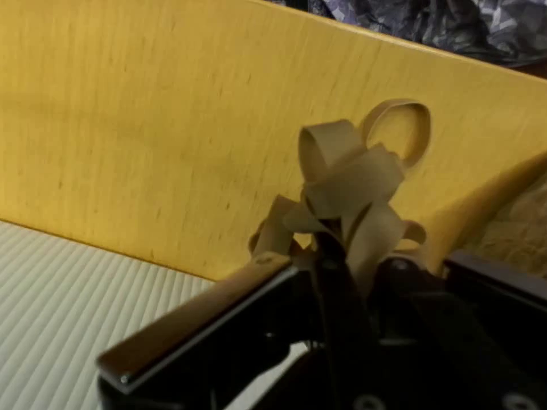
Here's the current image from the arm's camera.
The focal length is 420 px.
Prompt: Depth of the spot at <44, 242> from the viewer?
Response: 10.8 inches

Prompt: Say the depth of the spot at <507, 155>.
Response: 10.4 inches

Prompt: What distance is the spot at <99, 277> from the camera at?
Response: 10.4 inches

Prompt: Find the depth of the spot at <229, 46>.
Response: 9.4 inches

Prompt: The spot at <304, 52> is how far from the camera?
Response: 9.4 inches

Prompt: Tell me the distance from the camera to the spot at <409, 63>.
Response: 9.6 inches

